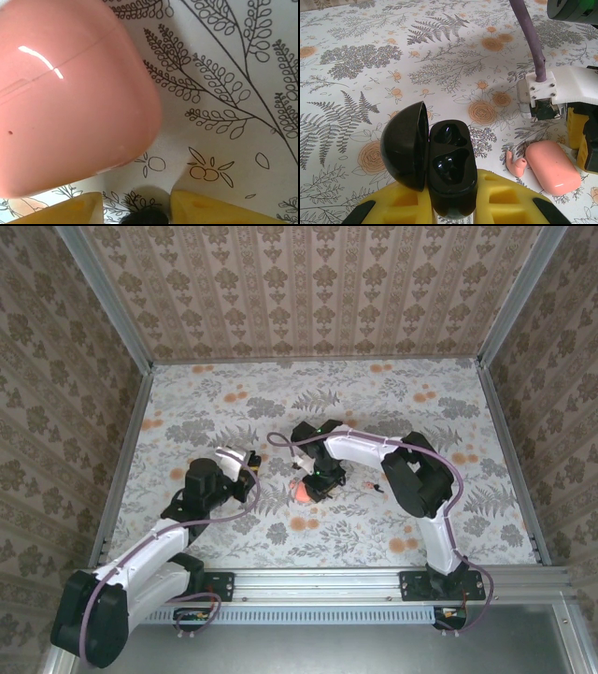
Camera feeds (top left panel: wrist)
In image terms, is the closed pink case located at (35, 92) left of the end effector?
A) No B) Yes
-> B
